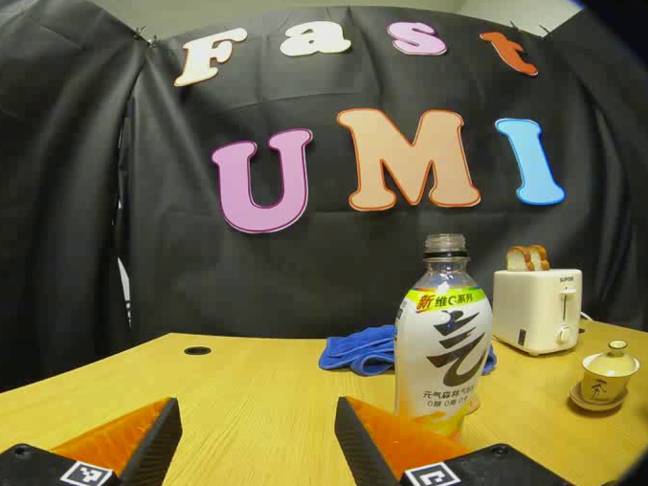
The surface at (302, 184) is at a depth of 0.881 m.
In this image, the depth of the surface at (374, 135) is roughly 0.868 m.
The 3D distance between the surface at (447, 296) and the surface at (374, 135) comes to 0.797 m.
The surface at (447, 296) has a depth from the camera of 0.185 m.
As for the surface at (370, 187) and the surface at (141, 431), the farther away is the surface at (370, 187).
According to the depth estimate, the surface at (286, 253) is 0.862 m from the camera.
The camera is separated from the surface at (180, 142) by 0.936 m.
